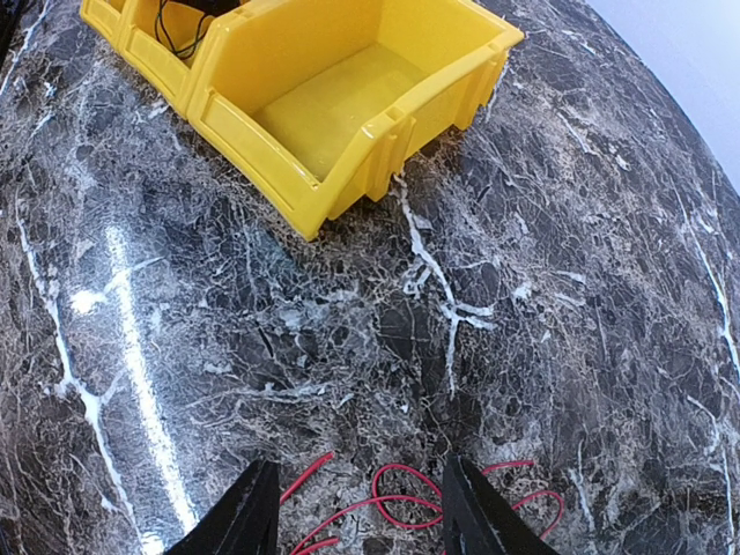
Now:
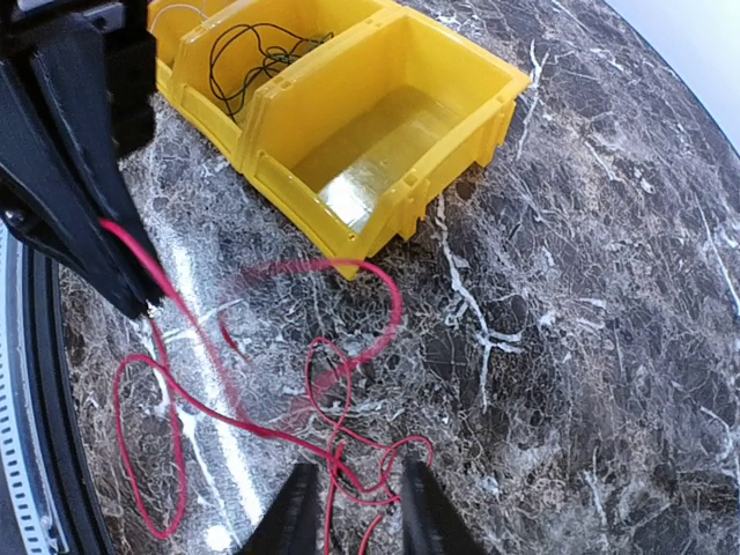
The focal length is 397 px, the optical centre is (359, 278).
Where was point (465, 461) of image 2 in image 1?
[429, 460]
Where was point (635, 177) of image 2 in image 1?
[610, 152]
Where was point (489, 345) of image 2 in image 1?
[456, 318]
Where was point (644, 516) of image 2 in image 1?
[634, 518]
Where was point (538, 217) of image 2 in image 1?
[509, 182]
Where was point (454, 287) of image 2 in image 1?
[415, 250]
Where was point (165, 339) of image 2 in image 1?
[72, 303]
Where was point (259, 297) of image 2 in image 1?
[182, 255]
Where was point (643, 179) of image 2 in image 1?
[618, 156]
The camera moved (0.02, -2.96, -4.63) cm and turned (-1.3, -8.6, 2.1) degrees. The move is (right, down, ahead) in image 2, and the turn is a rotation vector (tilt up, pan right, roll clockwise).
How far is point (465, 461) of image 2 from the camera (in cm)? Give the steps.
In image 1: (429, 460)
Lens distortion: too large to triangulate
Depth ≈ 23.3 cm
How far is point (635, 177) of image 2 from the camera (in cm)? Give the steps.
In image 1: (610, 152)
Lens distortion: too large to triangulate
Depth ≈ 28.3 cm
